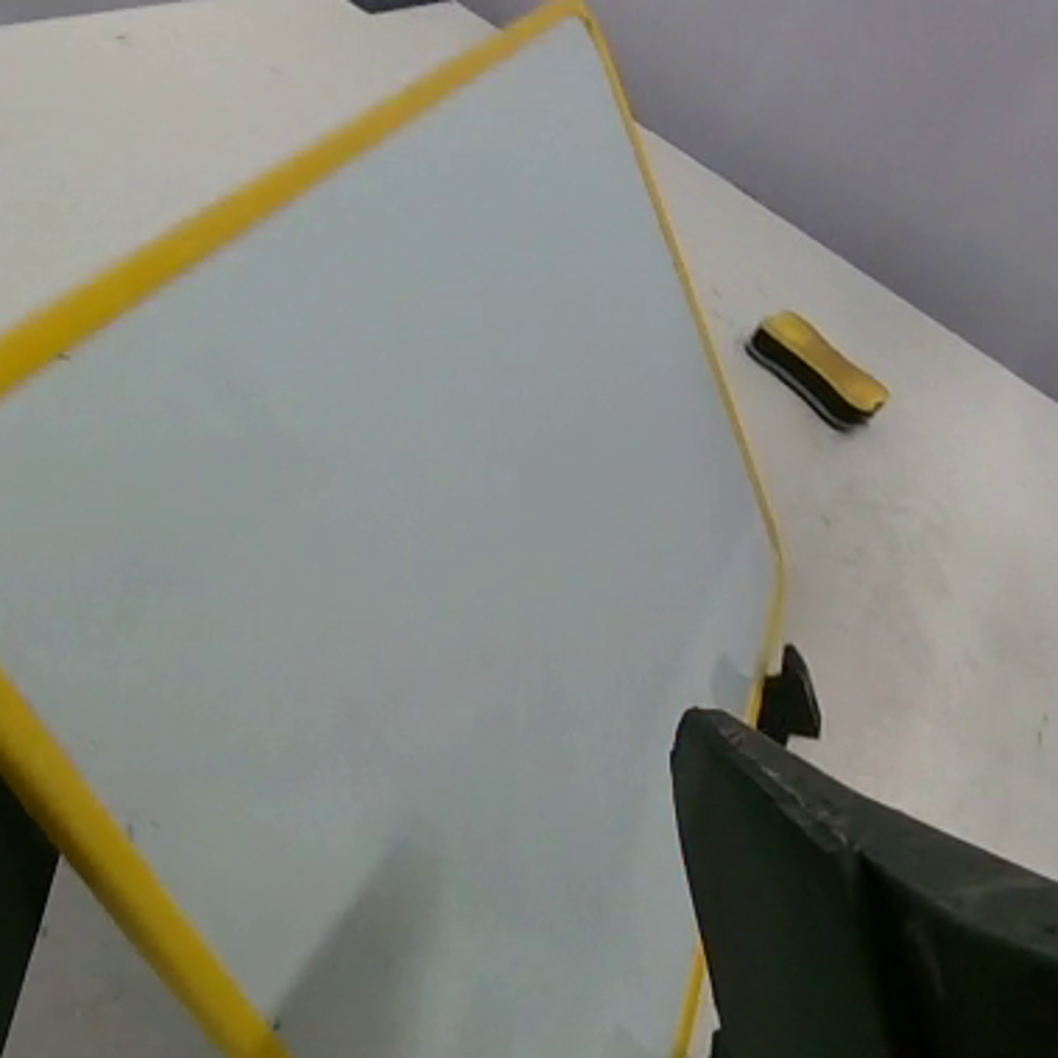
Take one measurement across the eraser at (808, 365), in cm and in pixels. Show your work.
Real size: about 7.3 cm
Endpoints: (759, 323), (870, 417)
Size in pixels = sqrt((870 - 759)^2 + (417 - 323)^2) = 145 px
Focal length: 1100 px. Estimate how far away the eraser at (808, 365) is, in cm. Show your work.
Depth = focal length * real size / size in pixels = 1100 * 7.3 / 145 = 55.4 cm
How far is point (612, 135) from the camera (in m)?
0.321
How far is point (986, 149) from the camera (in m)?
0.693
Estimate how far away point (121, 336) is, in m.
0.149
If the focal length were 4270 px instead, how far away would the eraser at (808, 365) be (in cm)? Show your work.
Depth = focal length * real size / size in pixels = 4270 * 7.3 / 145 = 215.0 cm
